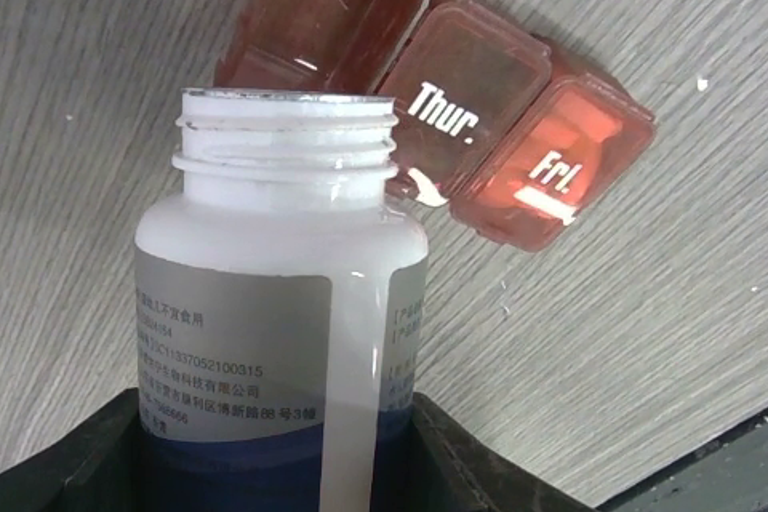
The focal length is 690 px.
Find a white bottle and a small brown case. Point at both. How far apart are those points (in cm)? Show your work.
White bottle: at (276, 359), depth ≈ 10.1 cm
Small brown case: at (434, 71), depth ≈ 13.0 cm
Gap in the image plane ≈ 6.0 cm
Depth gap = 13.0 - 10.1 = 2.9 cm
Straight-line distance = sqrt(gap in the image plane^2 + depth gap^2) = sqrt(6.0^2 + 2.9^2) = 6.7 cm
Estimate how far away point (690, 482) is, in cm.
27.8
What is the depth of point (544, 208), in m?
0.152
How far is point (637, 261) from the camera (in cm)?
19.6
